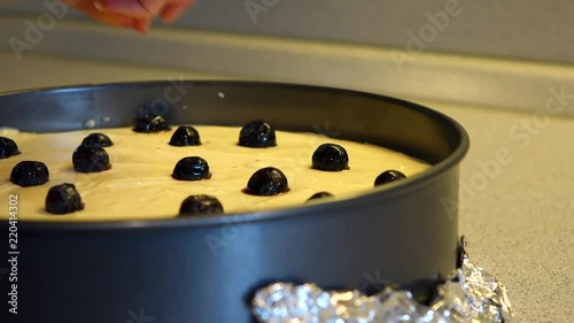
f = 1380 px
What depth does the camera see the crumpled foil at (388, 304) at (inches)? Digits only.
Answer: 22.6
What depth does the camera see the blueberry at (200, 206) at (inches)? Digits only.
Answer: 23.6
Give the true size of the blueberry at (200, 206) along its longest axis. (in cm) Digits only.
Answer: 1.8
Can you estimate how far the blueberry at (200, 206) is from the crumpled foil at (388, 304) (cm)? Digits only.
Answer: 9.3
